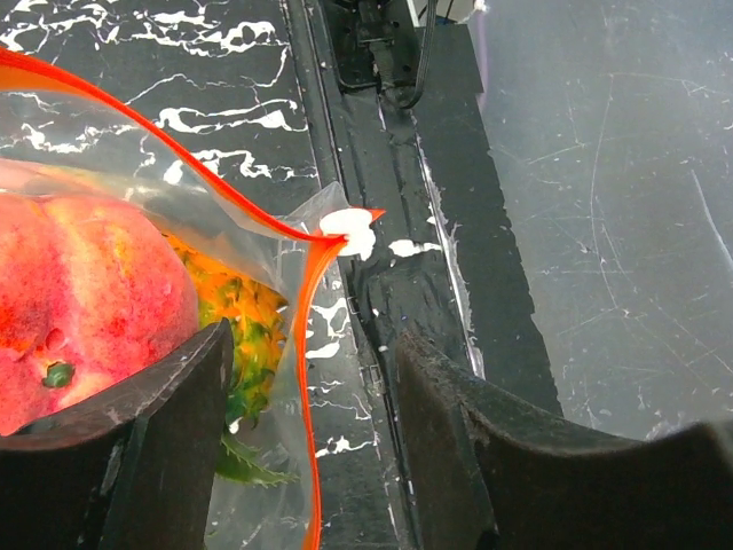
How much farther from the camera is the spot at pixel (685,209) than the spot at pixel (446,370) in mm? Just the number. 303
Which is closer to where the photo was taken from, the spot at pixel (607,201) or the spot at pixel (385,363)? spot at pixel (385,363)
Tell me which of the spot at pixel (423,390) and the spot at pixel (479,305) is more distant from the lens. spot at pixel (479,305)
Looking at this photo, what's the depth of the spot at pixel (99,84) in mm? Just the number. 355
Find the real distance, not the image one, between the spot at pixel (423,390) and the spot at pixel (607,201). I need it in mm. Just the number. 350
